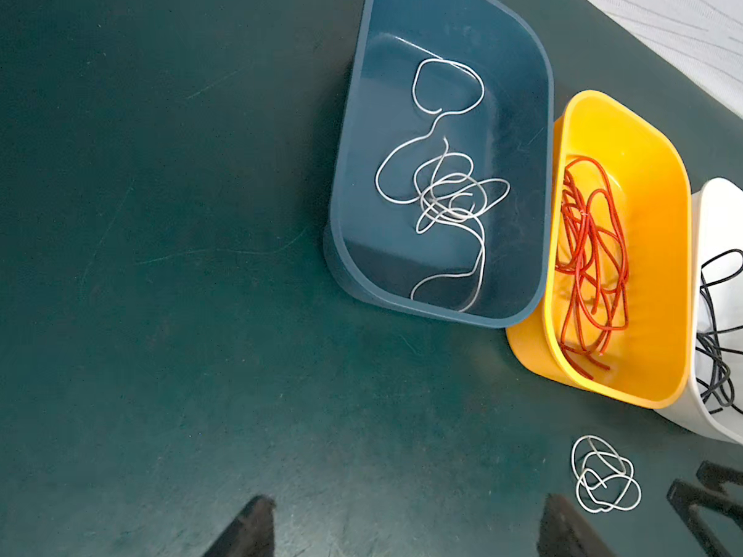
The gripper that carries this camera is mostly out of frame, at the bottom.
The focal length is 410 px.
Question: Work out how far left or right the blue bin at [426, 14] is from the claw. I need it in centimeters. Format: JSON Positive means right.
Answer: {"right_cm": 1.6}

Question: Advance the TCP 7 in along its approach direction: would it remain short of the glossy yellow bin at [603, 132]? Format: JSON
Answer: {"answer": true}

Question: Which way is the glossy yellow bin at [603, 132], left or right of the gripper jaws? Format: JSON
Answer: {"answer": "right"}

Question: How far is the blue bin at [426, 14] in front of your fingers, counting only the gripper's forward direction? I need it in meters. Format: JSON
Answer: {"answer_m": 0.326}

